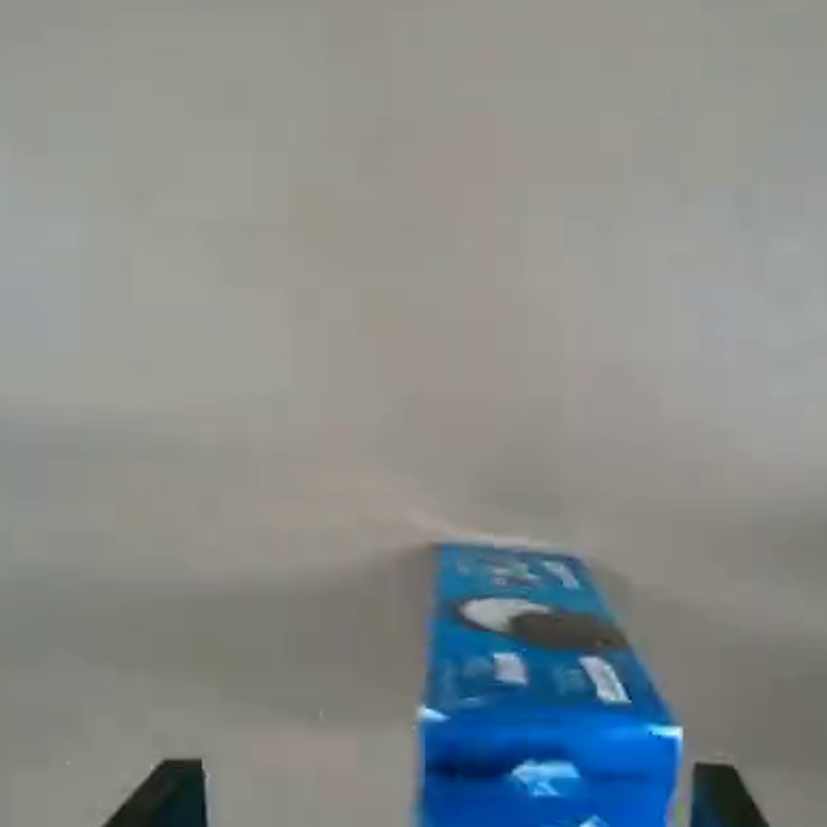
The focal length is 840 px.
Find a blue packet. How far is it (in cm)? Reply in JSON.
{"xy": [548, 735], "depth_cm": 18.0}
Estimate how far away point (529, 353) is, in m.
0.355
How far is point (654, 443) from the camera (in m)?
0.362
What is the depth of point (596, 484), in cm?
36.4
